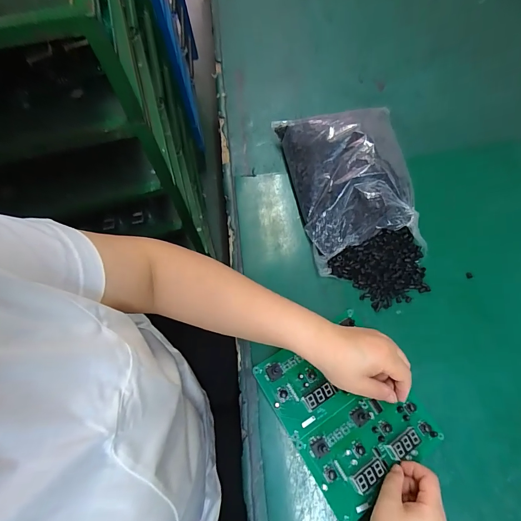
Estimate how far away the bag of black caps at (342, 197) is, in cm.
51.4
